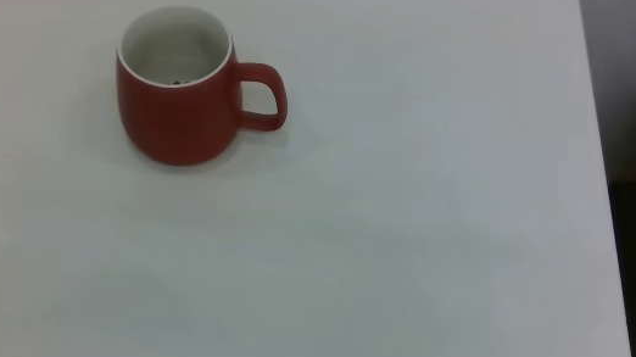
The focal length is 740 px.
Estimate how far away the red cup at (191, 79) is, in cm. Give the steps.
True size ~ 11.2 cm
Endpoints: (161, 9), (223, 150)
Apparent size = sqrt((223 - 161)**2 + (150 - 9)**2) = 154 px
Depth = focal length * true size / apparent size = 740 * 11.2 / 154 = 53.8 cm
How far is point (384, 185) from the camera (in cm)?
57.1
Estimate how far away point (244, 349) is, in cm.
50.3
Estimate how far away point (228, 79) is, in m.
0.520
